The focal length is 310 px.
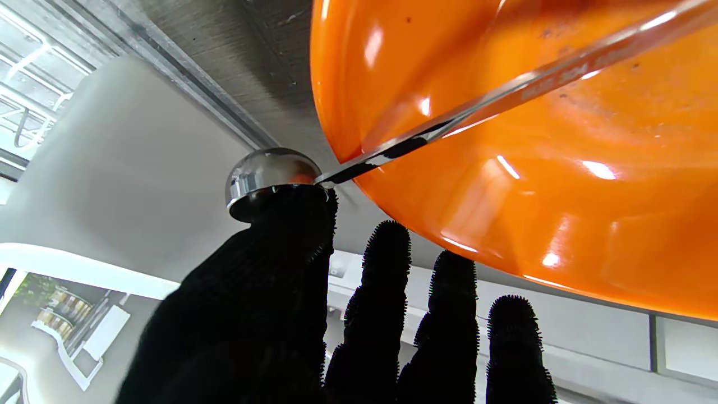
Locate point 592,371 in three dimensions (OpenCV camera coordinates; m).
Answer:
(0.240, 0.156, 0.300)

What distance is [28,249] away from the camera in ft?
0.334

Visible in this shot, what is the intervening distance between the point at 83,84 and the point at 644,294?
0.830ft

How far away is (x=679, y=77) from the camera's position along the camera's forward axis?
0.087 m

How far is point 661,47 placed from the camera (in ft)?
0.268

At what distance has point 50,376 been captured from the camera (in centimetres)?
64.0

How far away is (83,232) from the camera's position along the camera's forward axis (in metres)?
0.106

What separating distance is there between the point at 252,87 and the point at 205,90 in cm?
3.9

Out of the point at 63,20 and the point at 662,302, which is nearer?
the point at 662,302

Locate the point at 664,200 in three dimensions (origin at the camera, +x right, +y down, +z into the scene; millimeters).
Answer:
(113, -5, 109)

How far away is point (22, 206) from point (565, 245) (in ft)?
0.667

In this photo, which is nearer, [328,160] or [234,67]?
[234,67]

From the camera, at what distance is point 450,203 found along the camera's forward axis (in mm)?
122

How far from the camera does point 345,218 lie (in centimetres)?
33.8

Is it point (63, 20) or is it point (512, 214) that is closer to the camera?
point (512, 214)

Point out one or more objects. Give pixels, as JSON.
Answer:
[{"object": "metal spoon", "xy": [270, 173]}]

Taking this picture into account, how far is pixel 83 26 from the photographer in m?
0.160

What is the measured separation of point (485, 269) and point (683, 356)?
186mm
